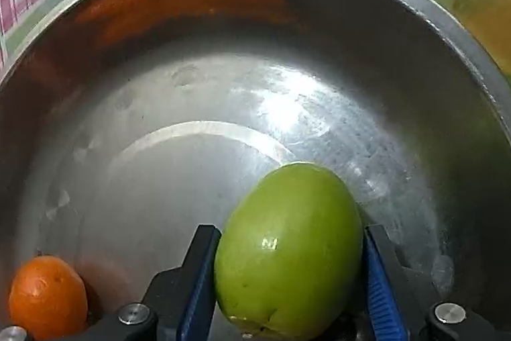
Question: Can I get the width of the green fruit at [287, 258]? Give it in centimetres.
Answer: 3.8

Question: The steel bowl at [205, 65] — depth? Give it in centimetres.
Answer: 16.0

